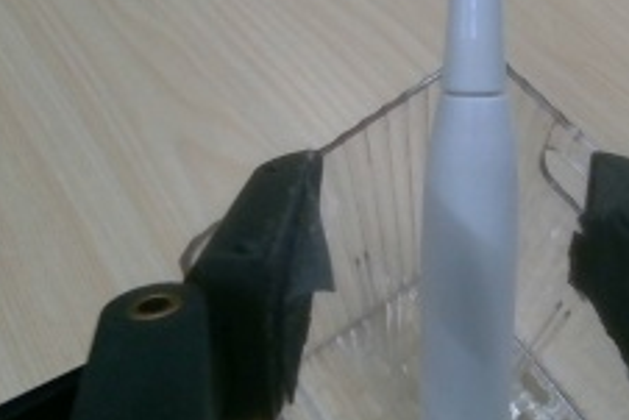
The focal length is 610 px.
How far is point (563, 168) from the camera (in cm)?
14.9
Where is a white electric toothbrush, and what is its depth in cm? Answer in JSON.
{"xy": [471, 240], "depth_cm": 13.3}
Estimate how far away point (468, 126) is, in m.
0.14
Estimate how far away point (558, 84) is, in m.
0.29
